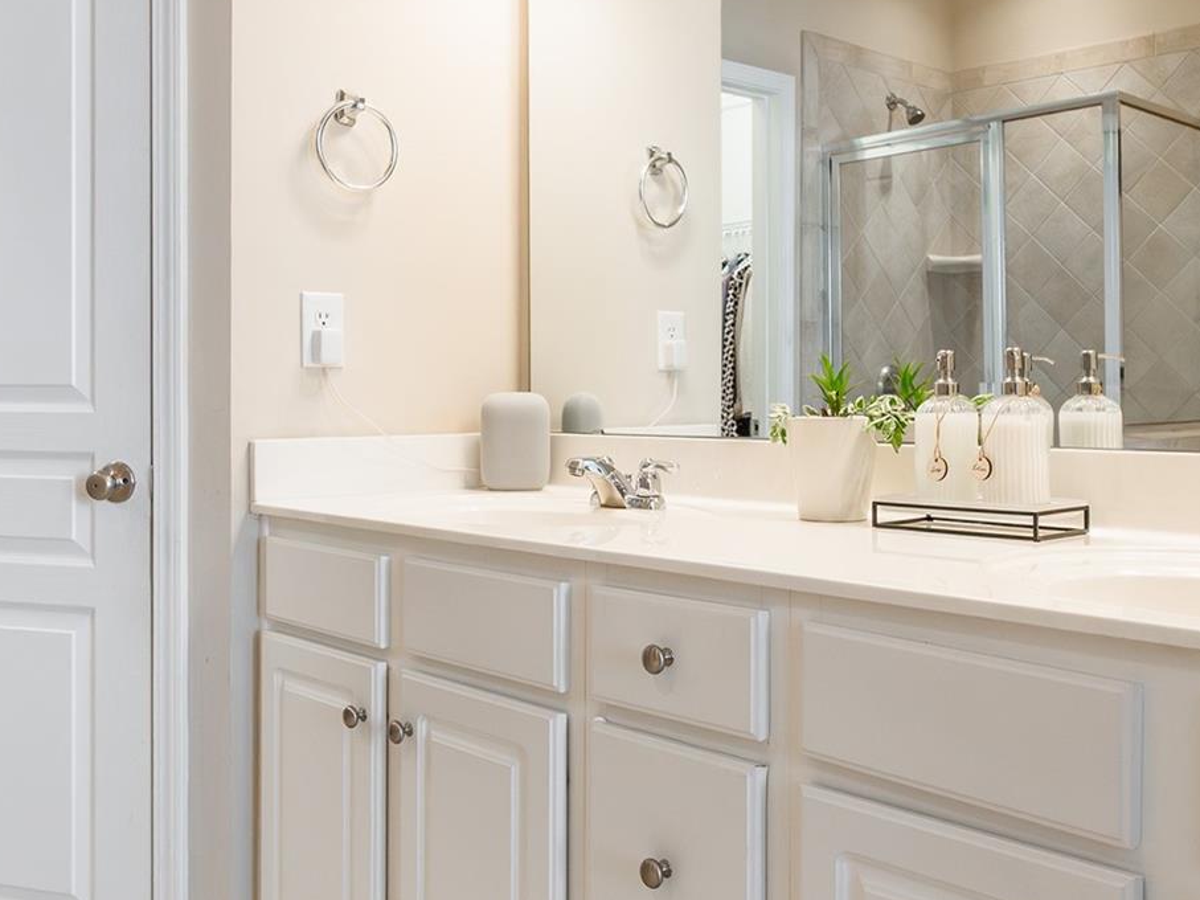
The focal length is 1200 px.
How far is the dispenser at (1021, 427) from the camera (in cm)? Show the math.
Endpoints: (1016, 348), (1016, 506)
Physical span ≈ 19.3 cm
Apparent span = 506 - 348 = 158 px
Distance = focal length · physical span / apparent span = 1200 · 19.3 / 158 = 146.6 cm
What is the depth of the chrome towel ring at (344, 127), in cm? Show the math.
Endpoints: (349, 91), (349, 192)
Physical span ≈ 16.7 cm
Apparent span = 192 - 91 = 101 px
Distance = focal length · physical span / apparent span = 1200 · 16.7 / 101 = 198.4 cm
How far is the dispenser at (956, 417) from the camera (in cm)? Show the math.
Endpoints: (946, 350), (955, 502)
Physical span ≈ 19.3 cm
Apparent span = √((955 - 946)² + (502 - 350)²) = 152 px
Distance = focal length · physical span / apparent span = 1200 · 19.3 / 152 = 152.4 cm
